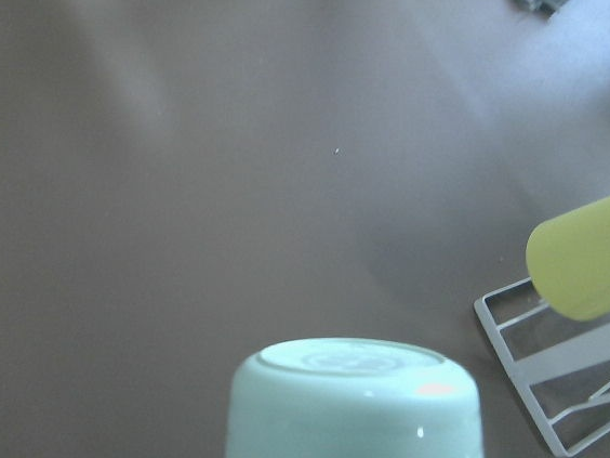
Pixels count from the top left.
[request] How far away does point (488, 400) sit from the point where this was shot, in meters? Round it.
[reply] ~0.40 m
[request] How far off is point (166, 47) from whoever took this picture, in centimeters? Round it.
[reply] ~48 cm
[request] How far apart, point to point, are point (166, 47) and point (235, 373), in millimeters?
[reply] ~315 mm
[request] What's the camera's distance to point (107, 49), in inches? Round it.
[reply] ~18 in
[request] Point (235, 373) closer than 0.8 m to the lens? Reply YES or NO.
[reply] YES
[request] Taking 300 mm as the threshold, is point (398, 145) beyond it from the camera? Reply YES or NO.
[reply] YES
